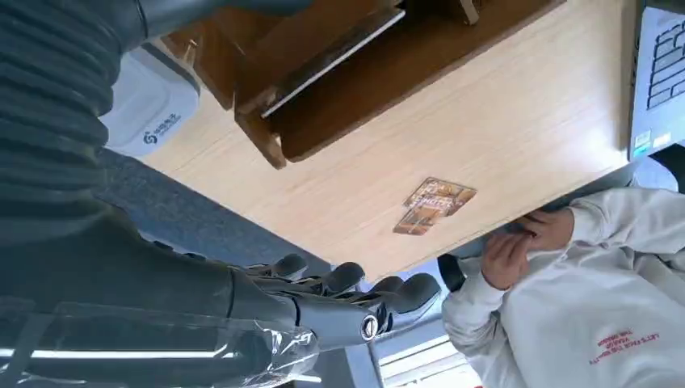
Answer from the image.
Find the depth of the spot at pixel (x=439, y=46).
A) 0.66 metres
B) 1.40 metres
C) 0.31 metres
D) 0.14 metres
-> D
Find the depth of the spot at pixel (x=574, y=125).
A) 0.39 metres
B) 0.10 metres
C) 0.20 metres
D) 0.05 metres
-> A
Find the depth of the spot at pixel (x=383, y=50).
A) 0.27 metres
B) 0.10 metres
C) 0.16 metres
D) 0.06 metres
-> C
Find the depth of the spot at pixel (x=233, y=238).
A) 0.45 metres
B) 1.71 metres
C) 0.88 metres
D) 3.31 metres
-> B
Find the depth of the spot at pixel (x=340, y=161).
A) 0.36 metres
B) 0.17 metres
-> A
Find the depth of the spot at pixel (x=600, y=355).
A) 1.48 metres
B) 0.71 metres
-> B
What's the spatial distance between the spot at pixel (x=233, y=238) and the spot at pixel (x=600, y=355)?
A) 4.52 metres
B) 3.11 metres
C) 2.13 metres
D) 1.47 metres
-> D
